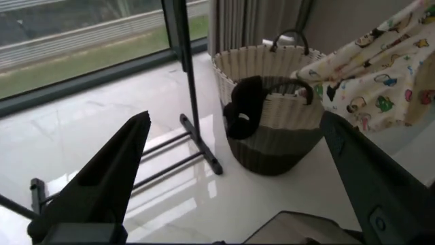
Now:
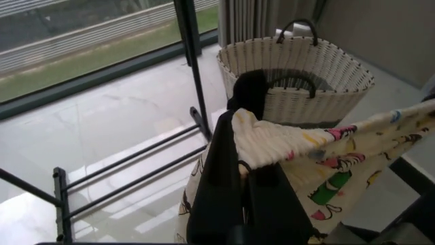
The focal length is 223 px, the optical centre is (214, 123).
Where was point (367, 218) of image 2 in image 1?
[357, 222]
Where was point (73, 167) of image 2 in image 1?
[52, 176]
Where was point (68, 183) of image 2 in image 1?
[47, 195]
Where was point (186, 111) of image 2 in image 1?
[175, 119]
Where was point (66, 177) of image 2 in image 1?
[46, 189]
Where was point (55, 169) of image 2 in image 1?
[33, 180]
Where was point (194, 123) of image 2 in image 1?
[184, 130]
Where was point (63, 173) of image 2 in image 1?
[42, 184]
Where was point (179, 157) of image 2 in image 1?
[170, 165]
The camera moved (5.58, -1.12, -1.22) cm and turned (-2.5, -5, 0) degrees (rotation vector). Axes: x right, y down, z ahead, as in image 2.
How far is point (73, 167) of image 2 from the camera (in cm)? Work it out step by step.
Same point in image 1: (52, 176)
Lens distortion: small
With the camera's turn undone = (52, 176) rotated by (2.5, 5, 0) degrees = (81, 163)
Parallax in x = 81 - 73 = 8 px, too small to triangulate
Estimated depth ≈ 107.2 cm
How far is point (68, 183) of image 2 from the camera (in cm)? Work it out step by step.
Same point in image 1: (47, 195)
Lens distortion: small
With the camera's turn undone = (47, 195) rotated by (2.5, 5, 0) degrees = (77, 181)
Parallax in x = 77 - 68 = 9 px, too small to triangulate
Estimated depth ≈ 102.1 cm
